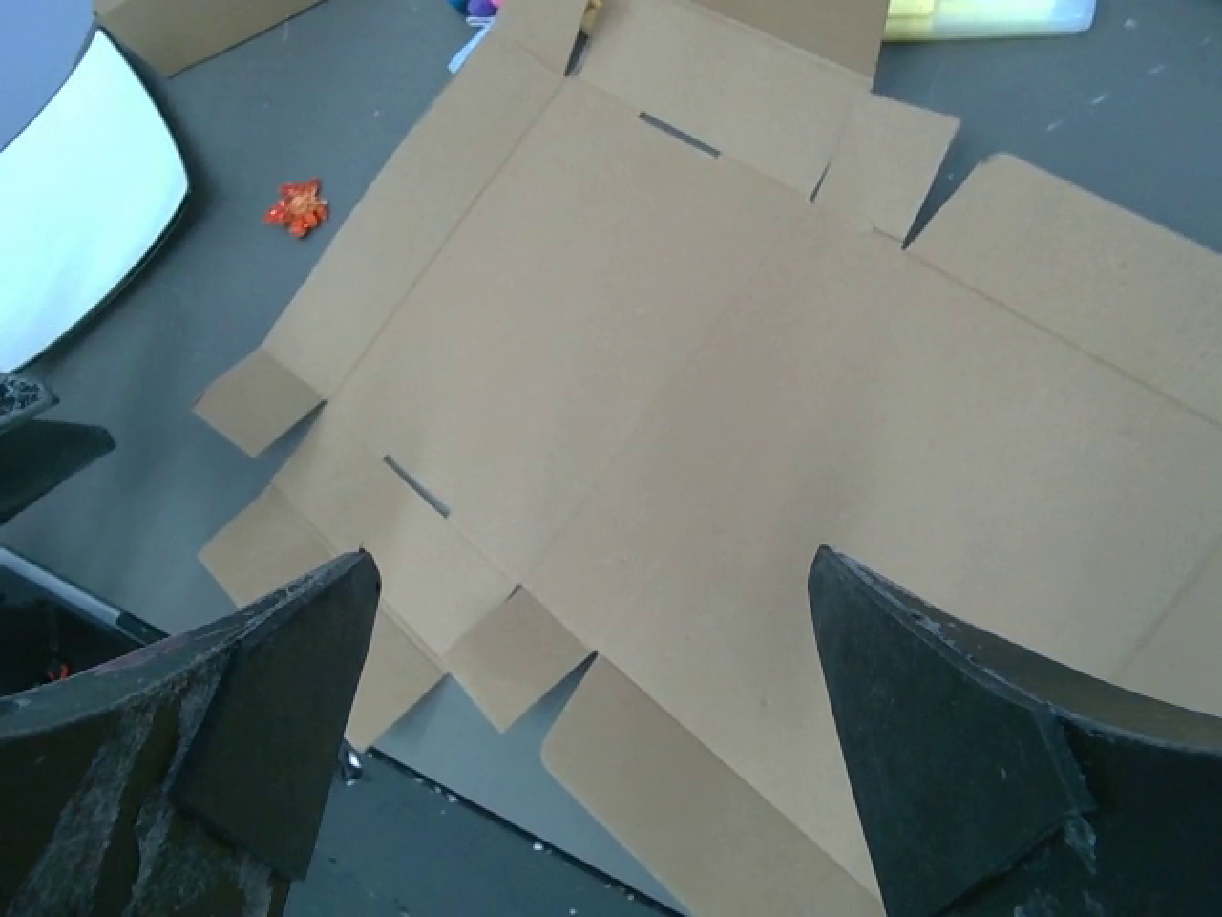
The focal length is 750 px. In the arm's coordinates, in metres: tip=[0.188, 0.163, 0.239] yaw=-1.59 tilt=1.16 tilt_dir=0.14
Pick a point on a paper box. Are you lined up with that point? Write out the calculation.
Paper box: at (764, 383)
Going straight down, the gripper lands at: (758, 624)
Error right in the picture ≈ 0.009 m
Error up in the picture ≈ 0.121 m
Picture right, in the arm's axes = (cos(yaw), sin(yaw)) = (cos(-1.59), sin(-1.59)) = (-0.019, -1.000)
Picture up, in the arm's axes = (-sin(yaw), cos(yaw)) = (1.000, -0.019)
Move = error right * picture right + error up * picture up = 0.009 * (-0.019, -1.000) + 0.121 * (1.000, -0.019) = (0.121, -0.011) m
Goal = tip + move = (0.188, 0.163) + (0.121, -0.011) = (0.309, 0.152) m
Length of the move = sqrt(0.121^2 + (-0.011)^2) = 0.121 m
Lined up (within 0.02 m)? 0.121 >= 0.02, so no
